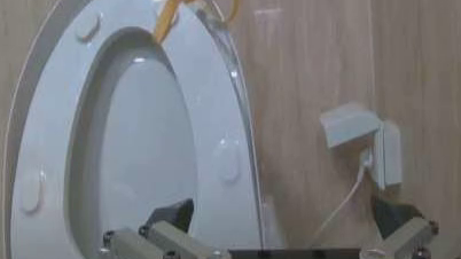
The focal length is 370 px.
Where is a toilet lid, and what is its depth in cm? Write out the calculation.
Pixel: (130, 125)
Opposite edges: (5, 156), (250, 127)
Apparent size = √((250 − 5)² + (156 − 127)²) = 247 px
Real size ≈ 38.0 cm
Distance from the camera = focal length × real size / apparent size = 370 × 38.0 / 247 = 56.9 cm
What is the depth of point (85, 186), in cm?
59.1
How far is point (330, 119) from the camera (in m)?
0.816
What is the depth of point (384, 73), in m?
0.873
